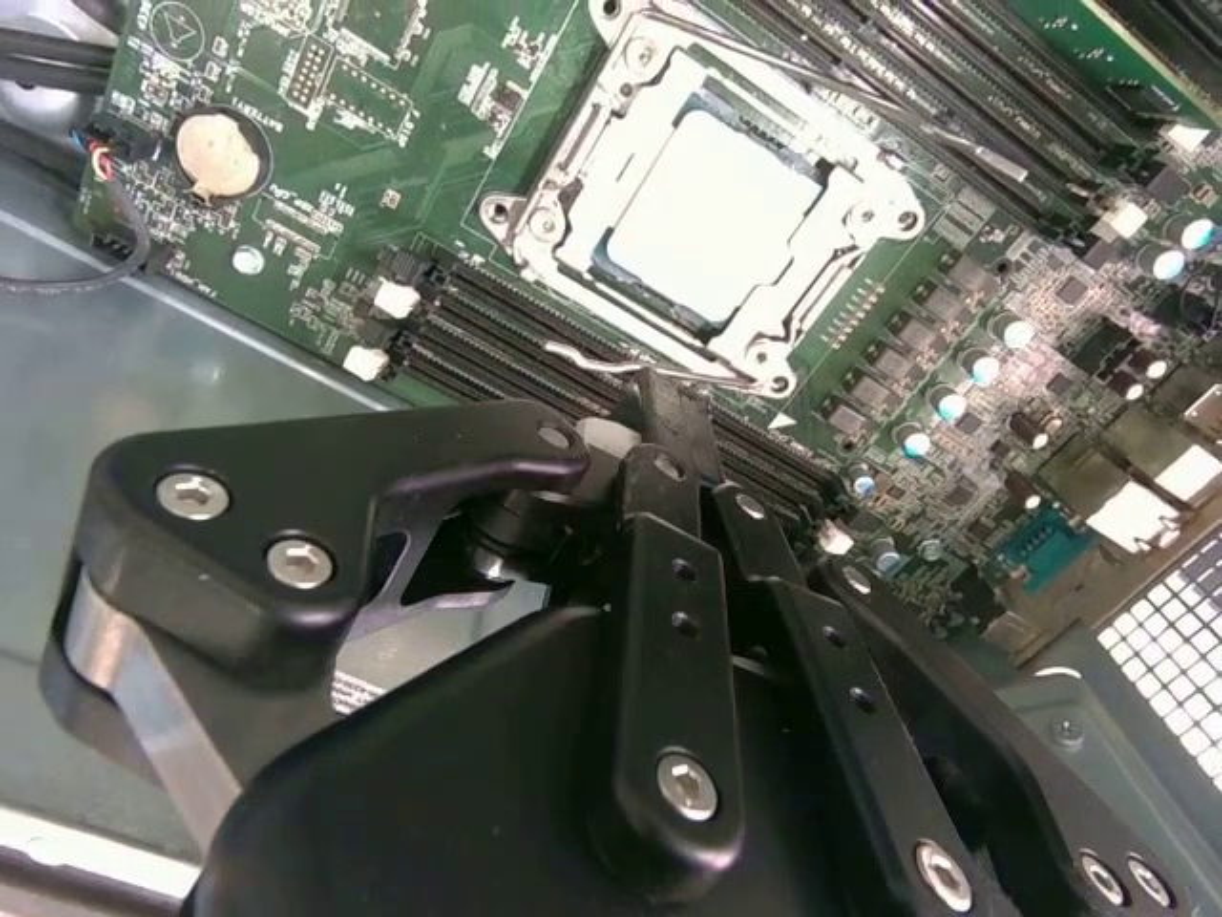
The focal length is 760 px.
- What would the coordinates of the socket be in the camera's reference frame (x right, y up, z backward), in inches?
= (-0.4, 3.0, -7.5)
- Please state where the cpu is relative to the camera as three numbers (x, y, z) in inches, using axes x right, y up, z backward.
= (1.0, 2.4, -7.7)
